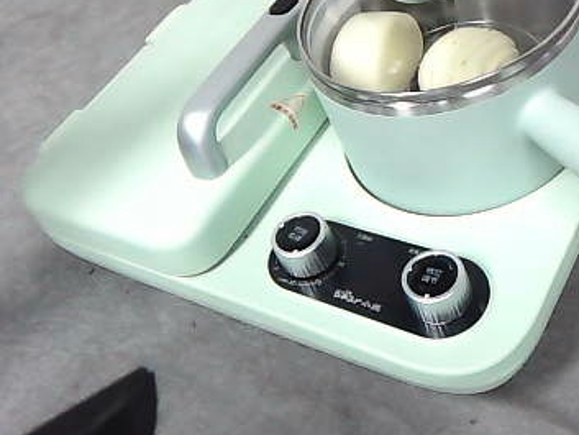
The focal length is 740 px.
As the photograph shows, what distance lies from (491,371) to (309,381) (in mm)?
126

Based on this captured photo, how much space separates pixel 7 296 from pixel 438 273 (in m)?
0.354

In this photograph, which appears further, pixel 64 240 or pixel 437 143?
pixel 64 240

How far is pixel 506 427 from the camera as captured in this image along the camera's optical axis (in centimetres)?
37.3

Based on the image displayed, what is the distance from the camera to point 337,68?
42.1 centimetres

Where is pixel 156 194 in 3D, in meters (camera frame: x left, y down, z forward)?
(0.078, -0.014, 0.452)

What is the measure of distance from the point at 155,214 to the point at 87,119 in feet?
0.394

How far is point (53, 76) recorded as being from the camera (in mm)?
762

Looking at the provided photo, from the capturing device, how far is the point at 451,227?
1.311 ft

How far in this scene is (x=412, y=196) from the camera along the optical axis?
0.404m

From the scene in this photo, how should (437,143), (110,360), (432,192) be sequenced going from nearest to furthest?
(437,143)
(432,192)
(110,360)

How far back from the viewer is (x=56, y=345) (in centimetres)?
52.7

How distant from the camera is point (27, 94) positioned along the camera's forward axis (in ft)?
2.479

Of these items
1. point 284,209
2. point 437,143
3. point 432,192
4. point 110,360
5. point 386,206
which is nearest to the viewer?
point 437,143

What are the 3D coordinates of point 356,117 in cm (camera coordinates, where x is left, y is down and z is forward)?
(-3.4, -5.1, 37.3)

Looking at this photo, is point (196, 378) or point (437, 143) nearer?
point (437, 143)

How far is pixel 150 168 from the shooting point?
46.9 cm

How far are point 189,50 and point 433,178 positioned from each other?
9.30 inches

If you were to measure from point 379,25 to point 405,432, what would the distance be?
22.7cm

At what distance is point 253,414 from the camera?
435mm

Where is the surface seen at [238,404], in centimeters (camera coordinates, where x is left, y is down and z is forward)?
(2.9, 11.0, 44.2)

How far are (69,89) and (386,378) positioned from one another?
0.465 m

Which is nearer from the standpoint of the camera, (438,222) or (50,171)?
(438,222)
